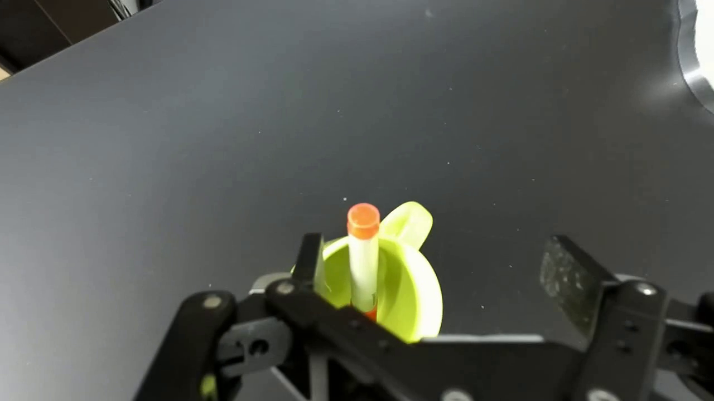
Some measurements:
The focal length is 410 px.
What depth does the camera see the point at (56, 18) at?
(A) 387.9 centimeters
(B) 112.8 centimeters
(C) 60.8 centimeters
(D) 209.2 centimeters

(C)

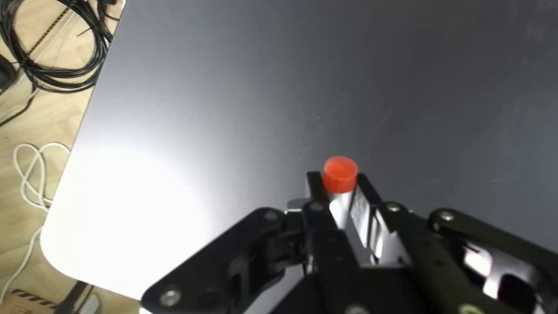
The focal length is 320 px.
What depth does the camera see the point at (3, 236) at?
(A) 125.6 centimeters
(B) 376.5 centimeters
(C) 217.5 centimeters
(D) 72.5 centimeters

(A)

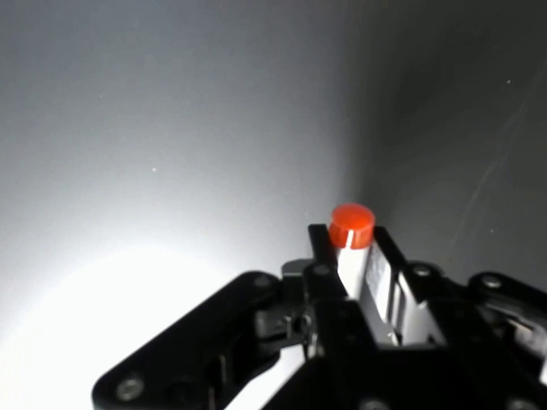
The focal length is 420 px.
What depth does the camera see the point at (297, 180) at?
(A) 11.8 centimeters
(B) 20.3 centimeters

(B)

